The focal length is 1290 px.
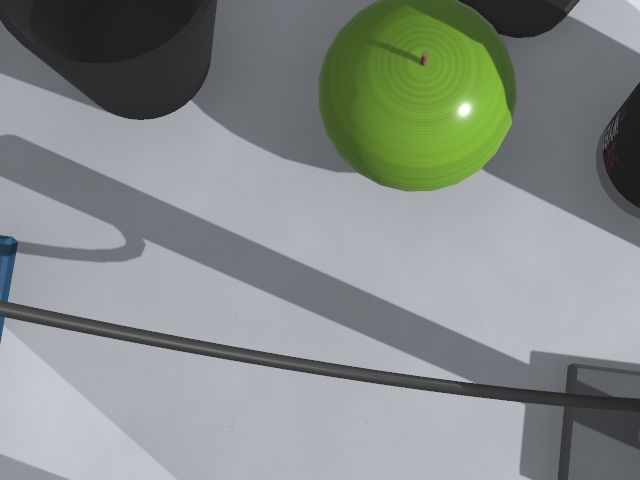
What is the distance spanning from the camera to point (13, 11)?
0.492 m

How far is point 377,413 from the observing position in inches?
21.74

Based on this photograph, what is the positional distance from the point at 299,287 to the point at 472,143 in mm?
105

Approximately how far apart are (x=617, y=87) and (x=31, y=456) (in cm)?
30.5

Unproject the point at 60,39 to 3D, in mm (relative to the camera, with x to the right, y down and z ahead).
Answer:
(-112, -86, 554)

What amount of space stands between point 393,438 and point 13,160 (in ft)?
0.684

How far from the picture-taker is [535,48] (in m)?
0.584

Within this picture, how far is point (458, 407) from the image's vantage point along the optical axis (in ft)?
1.813

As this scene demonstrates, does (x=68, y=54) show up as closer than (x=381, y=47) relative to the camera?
No

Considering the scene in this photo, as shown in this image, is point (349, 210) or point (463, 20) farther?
point (349, 210)

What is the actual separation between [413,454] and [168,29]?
0.219m

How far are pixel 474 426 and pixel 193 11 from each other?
222 millimetres

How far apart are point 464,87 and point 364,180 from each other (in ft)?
0.278

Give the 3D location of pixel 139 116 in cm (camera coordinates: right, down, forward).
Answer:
(-8.0, -5.5, 56.9)

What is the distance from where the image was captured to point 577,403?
42.2cm

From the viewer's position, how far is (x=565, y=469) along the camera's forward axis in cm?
53.4

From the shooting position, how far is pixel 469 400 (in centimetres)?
55.3

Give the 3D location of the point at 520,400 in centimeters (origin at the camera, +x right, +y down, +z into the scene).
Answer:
(6.7, 5.4, 42.9)

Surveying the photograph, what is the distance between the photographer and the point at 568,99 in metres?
0.579

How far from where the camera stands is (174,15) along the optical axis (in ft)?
1.913

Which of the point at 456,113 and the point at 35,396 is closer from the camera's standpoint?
the point at 456,113
